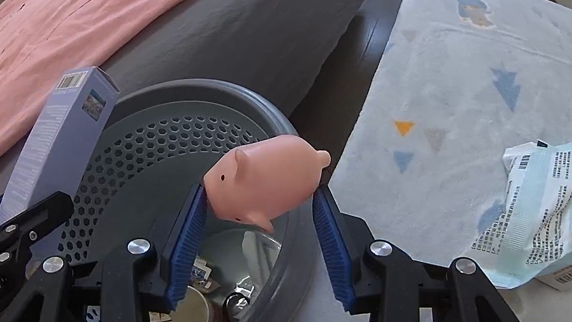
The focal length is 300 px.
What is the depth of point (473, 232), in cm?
13.3
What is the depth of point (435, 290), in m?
0.061
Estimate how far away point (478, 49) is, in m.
0.235
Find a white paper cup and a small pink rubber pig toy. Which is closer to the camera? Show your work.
White paper cup: pixel (183, 317), depth ≈ 27.7 cm
Small pink rubber pig toy: pixel (265, 180), depth ≈ 10.7 cm
Comparison: 10.7 < 27.7
Closer: small pink rubber pig toy
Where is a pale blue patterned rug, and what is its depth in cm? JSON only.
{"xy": [501, 93], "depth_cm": 19.4}
